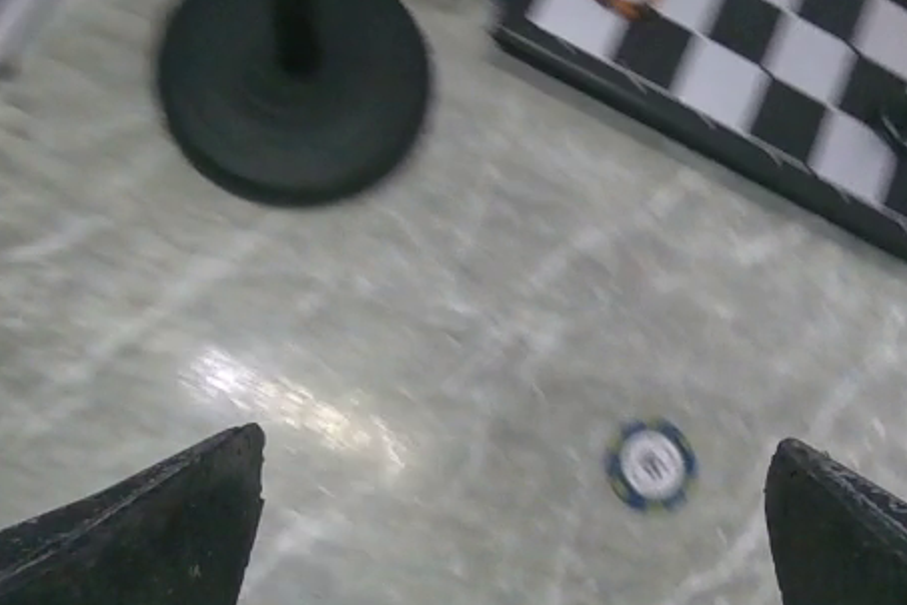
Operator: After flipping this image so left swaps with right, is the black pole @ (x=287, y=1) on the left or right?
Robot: right
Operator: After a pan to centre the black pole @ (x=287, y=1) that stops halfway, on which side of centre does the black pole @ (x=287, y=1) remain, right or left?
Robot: left
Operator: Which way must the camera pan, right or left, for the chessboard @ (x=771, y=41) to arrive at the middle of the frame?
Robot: right
